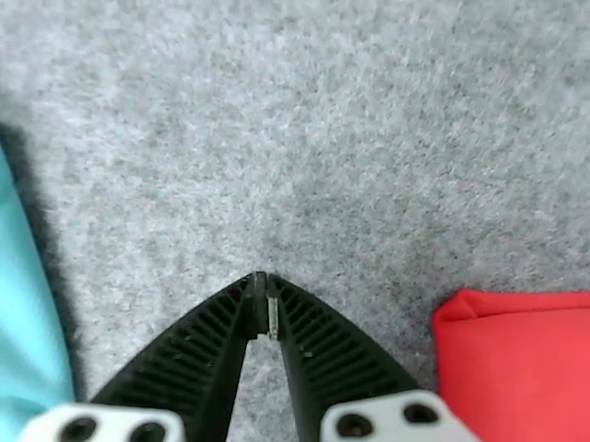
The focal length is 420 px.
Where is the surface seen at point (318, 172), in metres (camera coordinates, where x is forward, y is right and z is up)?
(0.123, 0.010, 0.013)

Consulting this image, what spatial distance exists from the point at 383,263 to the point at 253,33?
77 millimetres

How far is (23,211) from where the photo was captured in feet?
0.41

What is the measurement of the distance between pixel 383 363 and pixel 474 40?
8.8cm

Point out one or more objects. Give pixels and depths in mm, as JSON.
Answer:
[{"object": "red shirt", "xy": [516, 360], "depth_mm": 131}, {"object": "teal shirt", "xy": [23, 350], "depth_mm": 126}]

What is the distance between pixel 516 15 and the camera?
0.11m

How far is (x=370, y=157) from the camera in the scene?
122 millimetres

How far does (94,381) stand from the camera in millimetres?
141

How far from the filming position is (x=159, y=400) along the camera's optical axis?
0.263 feet

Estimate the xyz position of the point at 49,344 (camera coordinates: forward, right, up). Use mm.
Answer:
(126, -70, -39)

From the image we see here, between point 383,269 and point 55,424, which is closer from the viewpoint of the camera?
point 55,424

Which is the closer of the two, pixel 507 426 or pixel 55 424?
pixel 55 424

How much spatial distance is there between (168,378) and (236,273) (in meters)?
0.05

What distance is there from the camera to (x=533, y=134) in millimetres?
121

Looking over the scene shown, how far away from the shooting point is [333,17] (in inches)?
4.40

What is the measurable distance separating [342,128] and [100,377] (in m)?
0.11

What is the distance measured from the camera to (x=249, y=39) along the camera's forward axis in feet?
0.37
